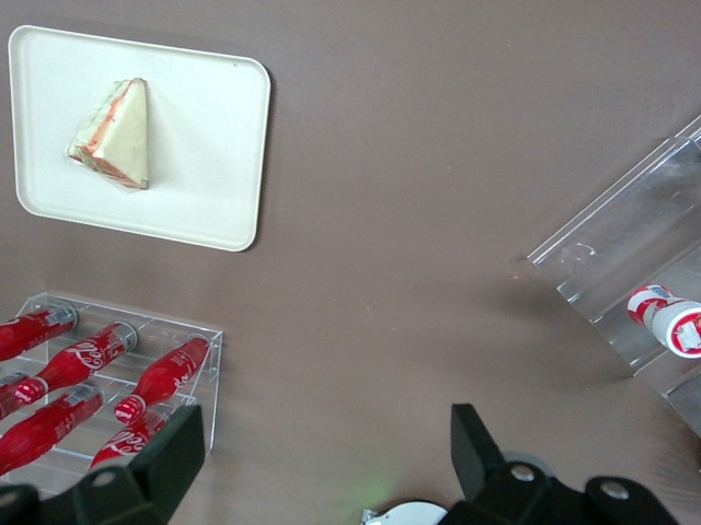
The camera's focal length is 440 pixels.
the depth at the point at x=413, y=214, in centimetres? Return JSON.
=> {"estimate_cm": 59.0}
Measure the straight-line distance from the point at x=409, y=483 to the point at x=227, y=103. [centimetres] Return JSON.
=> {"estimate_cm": 62.3}
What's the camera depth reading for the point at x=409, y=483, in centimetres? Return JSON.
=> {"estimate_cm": 68.5}
